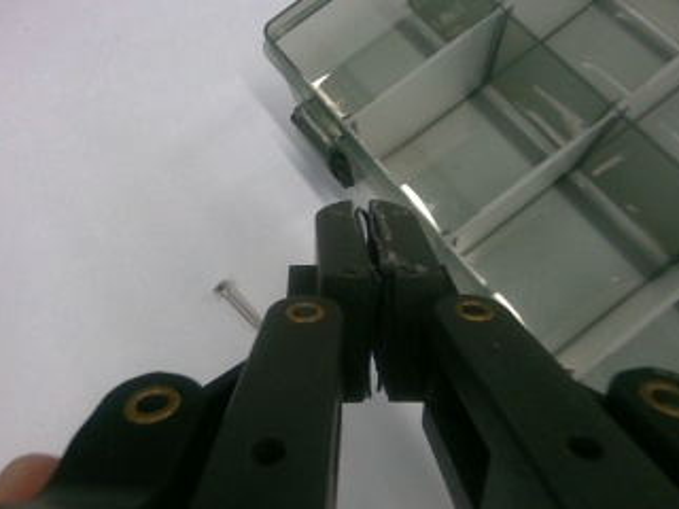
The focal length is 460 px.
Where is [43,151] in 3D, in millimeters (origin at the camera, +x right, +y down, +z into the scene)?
(-138, -48, 210)

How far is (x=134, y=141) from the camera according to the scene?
20.4 centimetres

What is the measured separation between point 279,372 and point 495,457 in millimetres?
29

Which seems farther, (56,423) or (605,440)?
(56,423)

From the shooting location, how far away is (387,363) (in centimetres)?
8.2

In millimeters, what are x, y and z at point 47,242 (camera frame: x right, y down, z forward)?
(-128, -5, 198)

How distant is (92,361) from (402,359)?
0.500 feet

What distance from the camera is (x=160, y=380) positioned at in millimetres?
64

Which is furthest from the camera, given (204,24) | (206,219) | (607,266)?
(204,24)

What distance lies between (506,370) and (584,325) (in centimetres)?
11.8

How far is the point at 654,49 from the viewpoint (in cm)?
18.0

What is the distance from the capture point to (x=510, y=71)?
0.166 meters

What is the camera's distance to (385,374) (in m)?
0.083

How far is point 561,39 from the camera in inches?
7.32

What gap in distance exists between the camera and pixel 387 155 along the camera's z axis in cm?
18.3

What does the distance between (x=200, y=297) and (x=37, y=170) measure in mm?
104

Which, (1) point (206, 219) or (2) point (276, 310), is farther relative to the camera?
(1) point (206, 219)
